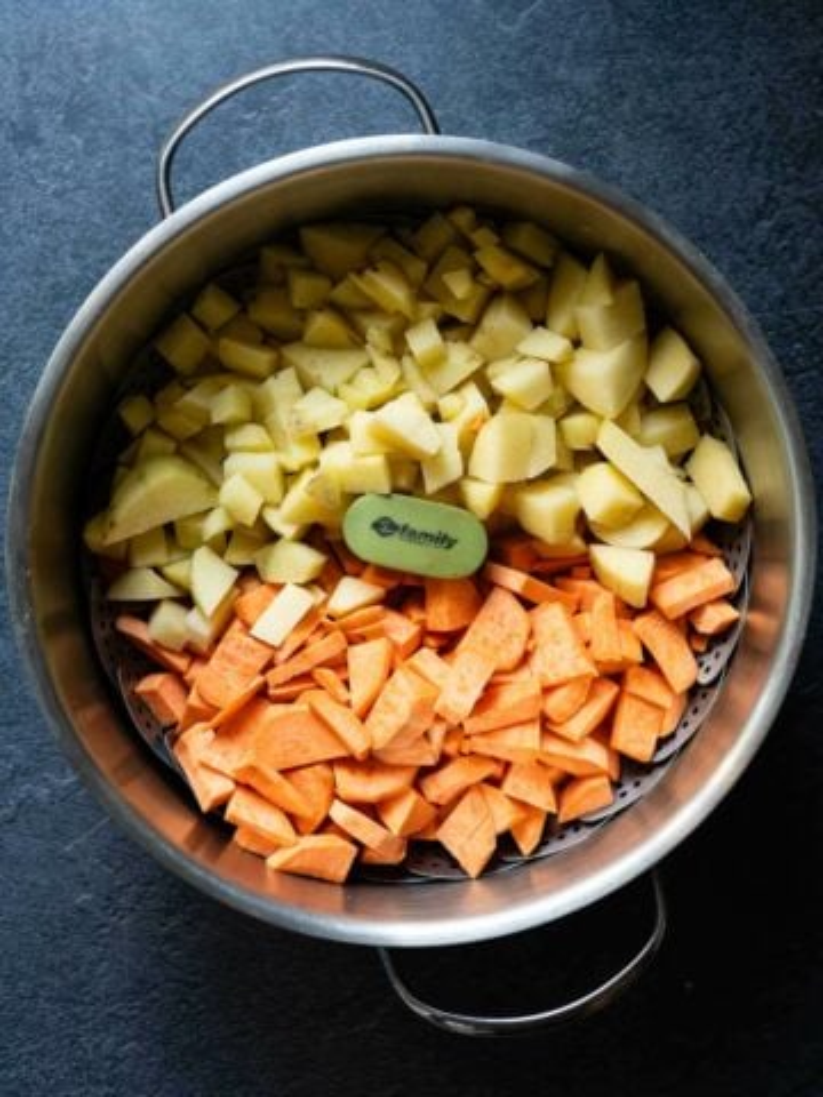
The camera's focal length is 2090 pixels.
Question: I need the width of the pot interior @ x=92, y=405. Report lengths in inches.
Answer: Around 10.8 inches, I'd say.

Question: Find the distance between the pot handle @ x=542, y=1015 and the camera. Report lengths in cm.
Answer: That's 71.4 centimetres.

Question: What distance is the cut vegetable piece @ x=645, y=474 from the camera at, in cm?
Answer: 73.0 centimetres or so.

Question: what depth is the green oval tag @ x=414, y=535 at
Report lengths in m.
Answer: That's 0.734 metres.

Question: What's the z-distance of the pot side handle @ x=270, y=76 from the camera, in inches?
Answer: 27.9 inches or so.

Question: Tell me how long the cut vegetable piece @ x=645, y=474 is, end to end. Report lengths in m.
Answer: Somewhere around 0.050 metres.

